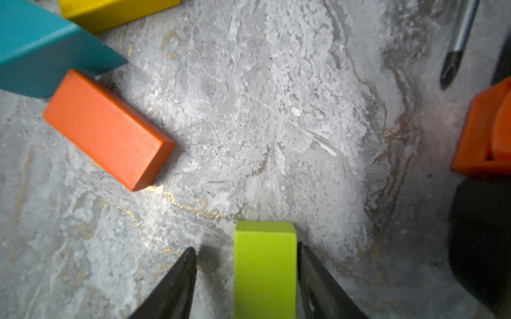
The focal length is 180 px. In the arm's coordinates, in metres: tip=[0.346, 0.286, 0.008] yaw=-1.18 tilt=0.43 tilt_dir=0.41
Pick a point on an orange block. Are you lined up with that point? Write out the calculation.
Orange block: at (87, 113)
Where the gripper would land: (248, 257)
Gap right in the picture ≈ -0.078 m
Gap up in the picture ≈ 0.069 m
Picture right, in the arm's axes = (cos(yaw), sin(yaw)) = (cos(-1.18), sin(-1.18)) = (0.381, -0.925)
Picture up, in the arm's axes = (-sin(yaw), cos(yaw)) = (0.925, 0.381)
Move = gap right * picture right + gap up * picture up = -0.078 * (0.381, -0.925) + 0.069 * (0.925, 0.381) = (0.034, 0.098) m
New position = tip + move = (0.346, 0.286) + (0.034, 0.098) = (0.380, 0.384) m
Distance to move = sqrt(0.034^2 + 0.098^2) = 0.104 m
Lined up (within 0.02 m)? 0.104 >= 0.02, so no
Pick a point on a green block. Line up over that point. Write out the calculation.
Green block: at (265, 240)
Where the gripper would land: (248, 257)
Gap right in the picture ≈ 0.008 m
Gap up in the picture ≈ 0.016 m
Picture right, in the arm's axes = (cos(yaw), sin(yaw)) = (cos(-1.18), sin(-1.18)) = (0.381, -0.925)
Picture up, in the arm's axes = (-sin(yaw), cos(yaw)) = (0.925, 0.381)
Move = gap right * picture right + gap up * picture up = 0.008 * (0.381, -0.925) + 0.016 * (0.925, 0.381) = (0.018, -0.001) m
New position = tip + move = (0.346, 0.286) + (0.018, -0.001) = (0.364, 0.285) m
Distance to move = sqrt(0.018^2 + (-0.001)^2) = 0.018 m
Lined up to begin with (within 0.02 m)? 0.018 < 0.02, so yes
